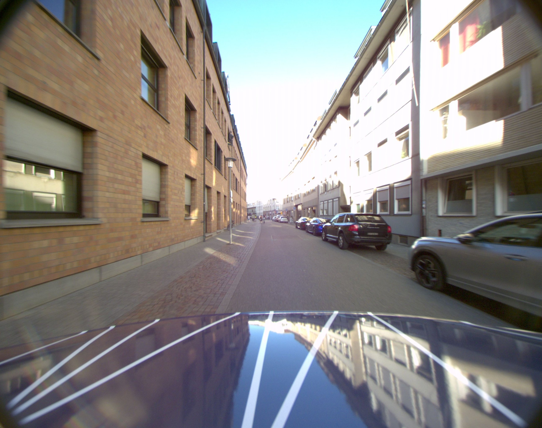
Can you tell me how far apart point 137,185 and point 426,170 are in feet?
34.1

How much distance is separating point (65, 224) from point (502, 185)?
11.3 m

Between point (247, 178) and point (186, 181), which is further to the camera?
point (247, 178)

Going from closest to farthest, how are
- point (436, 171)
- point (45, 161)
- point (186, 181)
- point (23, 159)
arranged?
point (23, 159) < point (45, 161) < point (436, 171) < point (186, 181)

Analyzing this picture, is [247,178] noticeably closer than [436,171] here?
No

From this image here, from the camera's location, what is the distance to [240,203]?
32934 millimetres

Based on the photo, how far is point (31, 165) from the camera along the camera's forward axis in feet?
11.2

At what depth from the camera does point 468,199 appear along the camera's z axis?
25.7 ft

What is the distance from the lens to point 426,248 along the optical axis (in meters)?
4.10

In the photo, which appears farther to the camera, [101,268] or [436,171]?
[436,171]

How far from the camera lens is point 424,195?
26.4 feet

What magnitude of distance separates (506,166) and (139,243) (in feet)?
35.4

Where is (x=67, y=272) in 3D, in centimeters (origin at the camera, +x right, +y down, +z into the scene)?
(-402, 110, 373)

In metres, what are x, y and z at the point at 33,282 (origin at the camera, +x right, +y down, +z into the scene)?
(-4.02, 1.11, 3.21)

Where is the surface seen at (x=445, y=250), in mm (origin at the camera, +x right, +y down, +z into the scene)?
(3309, 651, 3638)

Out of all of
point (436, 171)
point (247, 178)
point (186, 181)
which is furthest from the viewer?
point (247, 178)

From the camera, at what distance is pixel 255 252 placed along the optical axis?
8.58 meters

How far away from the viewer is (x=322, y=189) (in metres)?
23.9

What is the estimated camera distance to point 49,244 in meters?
3.42

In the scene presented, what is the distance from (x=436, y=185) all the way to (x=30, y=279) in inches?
459

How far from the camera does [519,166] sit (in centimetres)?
522

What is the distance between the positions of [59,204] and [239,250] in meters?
6.20

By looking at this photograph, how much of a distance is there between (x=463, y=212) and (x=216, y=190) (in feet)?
45.2
